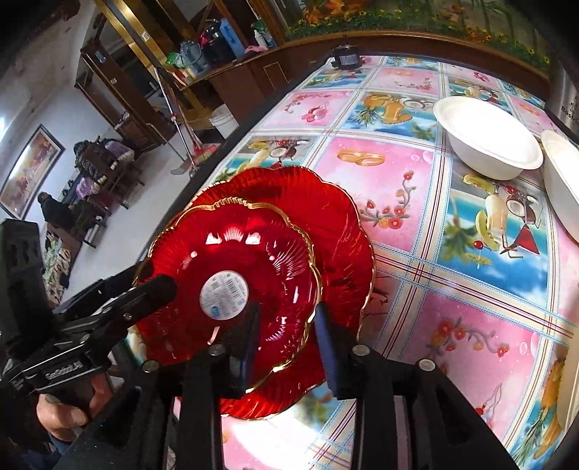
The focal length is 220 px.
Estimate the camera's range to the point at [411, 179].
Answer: 18.2 cm
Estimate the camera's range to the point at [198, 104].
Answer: 160.2 cm
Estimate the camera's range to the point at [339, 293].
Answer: 13.4 cm
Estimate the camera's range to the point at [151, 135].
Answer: 270.9 cm
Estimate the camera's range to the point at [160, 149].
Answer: 286.8 cm
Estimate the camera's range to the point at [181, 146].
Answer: 238.8 cm
